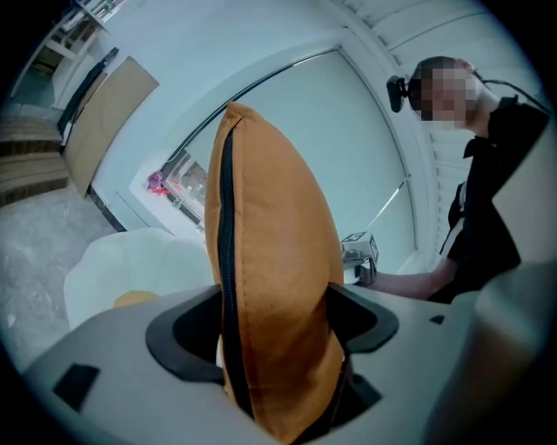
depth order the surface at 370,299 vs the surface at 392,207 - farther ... the surface at 392,207
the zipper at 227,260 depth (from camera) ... 0.06 metres
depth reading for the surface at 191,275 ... 0.64 metres
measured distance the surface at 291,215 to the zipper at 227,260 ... 0.04 metres
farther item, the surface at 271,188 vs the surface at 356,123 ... the surface at 356,123
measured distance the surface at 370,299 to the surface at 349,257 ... 0.22 metres
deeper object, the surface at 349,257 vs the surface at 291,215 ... the surface at 349,257
